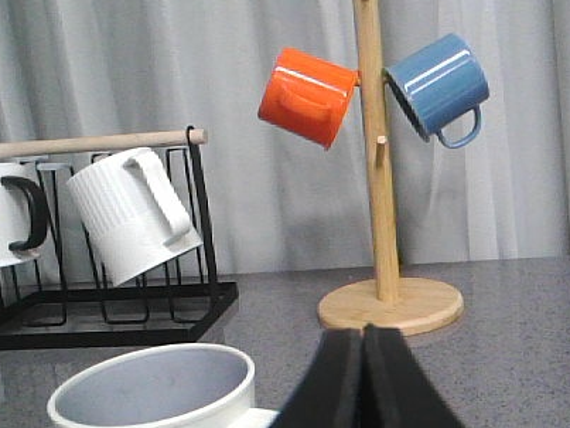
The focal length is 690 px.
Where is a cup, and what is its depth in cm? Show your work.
Position in the image: (439, 84)
Edges: (408, 116), (483, 74)
Size in pixels = √((483 - 408)² + (116 - 74)²) = 86 px
Physical size ≈ 7.2 cm
Distance = focal length · physical size / size in pixels = 690 · 7.2 / 86 = 57.8 cm
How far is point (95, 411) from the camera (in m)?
0.305
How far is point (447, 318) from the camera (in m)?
0.603
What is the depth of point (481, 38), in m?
0.744
